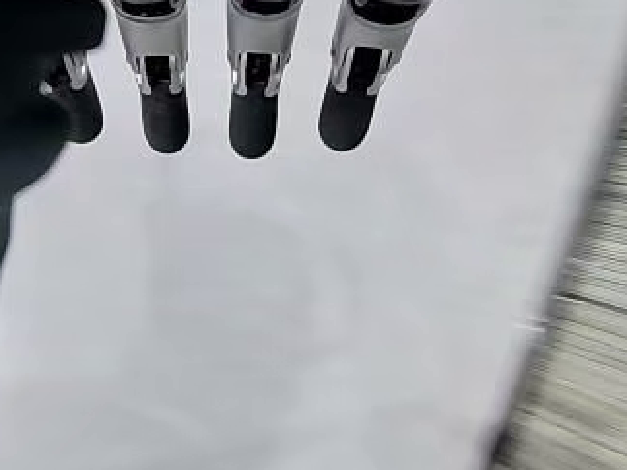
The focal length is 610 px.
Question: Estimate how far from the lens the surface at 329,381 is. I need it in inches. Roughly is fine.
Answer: About 17 inches.

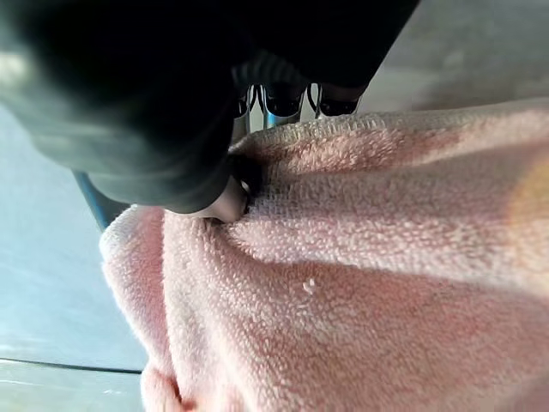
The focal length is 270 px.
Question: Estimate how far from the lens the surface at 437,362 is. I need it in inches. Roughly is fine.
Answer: About 4 inches.

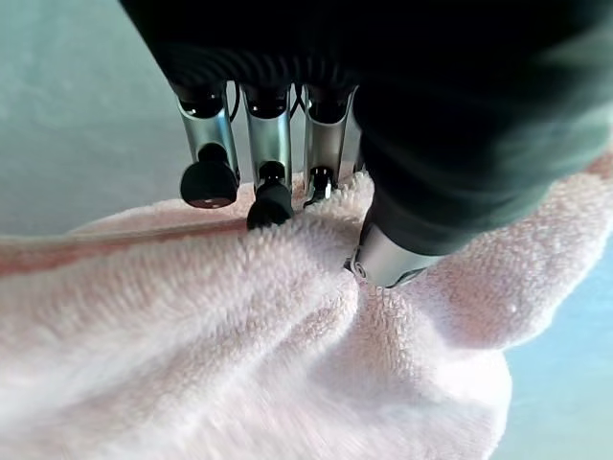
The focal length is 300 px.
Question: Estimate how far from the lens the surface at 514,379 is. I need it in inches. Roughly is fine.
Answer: About 12 inches.

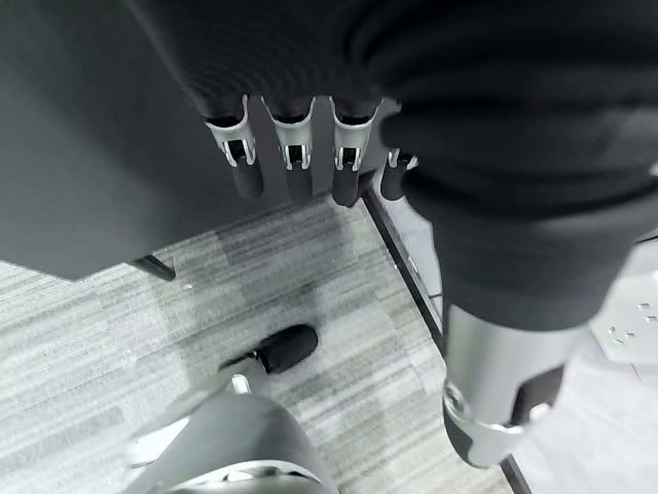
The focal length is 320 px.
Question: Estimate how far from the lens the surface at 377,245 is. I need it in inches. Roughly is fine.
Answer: About 27 inches.

